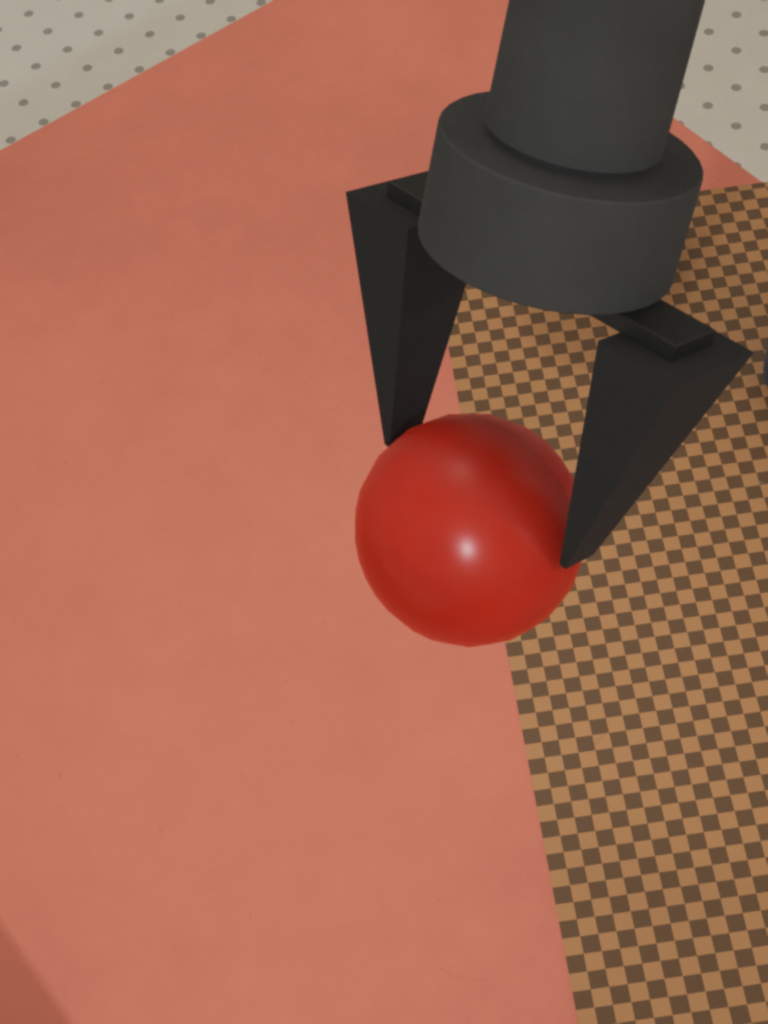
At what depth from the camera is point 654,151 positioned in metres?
0.514

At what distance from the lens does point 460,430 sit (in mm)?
586

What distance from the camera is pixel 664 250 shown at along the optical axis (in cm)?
52.0

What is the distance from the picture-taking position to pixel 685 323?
1.726ft

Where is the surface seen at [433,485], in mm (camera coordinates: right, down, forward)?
(16, -9, 573)

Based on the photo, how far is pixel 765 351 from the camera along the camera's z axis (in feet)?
3.204

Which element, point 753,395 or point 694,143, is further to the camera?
point 694,143

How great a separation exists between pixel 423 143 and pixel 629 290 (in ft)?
2.012

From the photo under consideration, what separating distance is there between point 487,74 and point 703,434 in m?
0.322

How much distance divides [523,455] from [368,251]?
0.086m

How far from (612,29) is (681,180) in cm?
5.7

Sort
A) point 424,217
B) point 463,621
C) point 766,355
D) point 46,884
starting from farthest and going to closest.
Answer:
point 766,355 > point 46,884 > point 463,621 > point 424,217

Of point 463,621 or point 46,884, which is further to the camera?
point 46,884

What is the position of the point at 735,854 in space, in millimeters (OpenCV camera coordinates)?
(165, 161, 817)

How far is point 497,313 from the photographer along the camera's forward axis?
3.347 ft

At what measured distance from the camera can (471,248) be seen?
0.517 metres

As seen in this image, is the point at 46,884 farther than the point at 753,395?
No

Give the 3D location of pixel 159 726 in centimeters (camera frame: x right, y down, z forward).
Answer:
(-11.3, 10.8, 87.6)

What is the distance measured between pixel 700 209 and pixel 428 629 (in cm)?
54.7

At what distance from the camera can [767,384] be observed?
3.180 ft

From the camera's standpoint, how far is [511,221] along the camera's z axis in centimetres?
50.5

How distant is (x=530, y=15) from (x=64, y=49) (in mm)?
1782

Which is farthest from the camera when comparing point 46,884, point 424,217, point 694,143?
point 694,143
